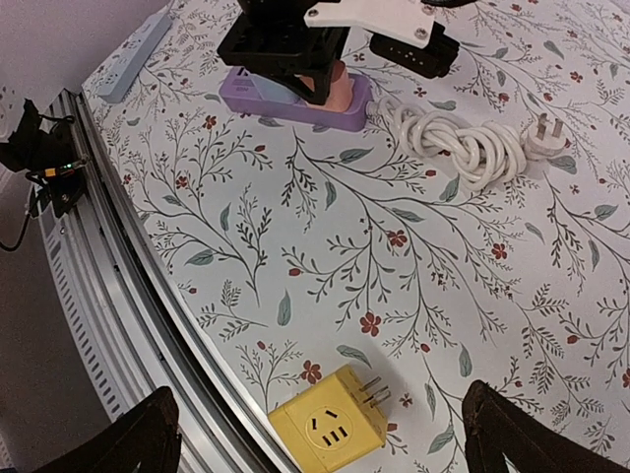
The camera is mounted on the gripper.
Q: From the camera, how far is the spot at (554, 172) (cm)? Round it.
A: About 25 centimetres
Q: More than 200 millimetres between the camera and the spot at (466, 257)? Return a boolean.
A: True
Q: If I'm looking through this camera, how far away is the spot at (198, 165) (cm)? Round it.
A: About 35 centimetres
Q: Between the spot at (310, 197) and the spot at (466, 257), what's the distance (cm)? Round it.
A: About 15 centimetres
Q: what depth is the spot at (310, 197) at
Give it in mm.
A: About 303 millimetres
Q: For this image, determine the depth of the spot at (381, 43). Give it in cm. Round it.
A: About 18 centimetres
